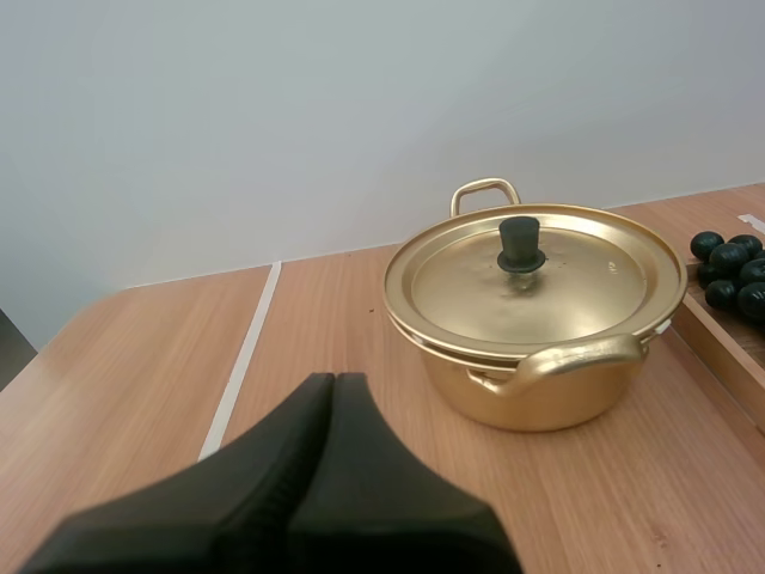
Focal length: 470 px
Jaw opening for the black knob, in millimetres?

21mm

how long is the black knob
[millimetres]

32mm

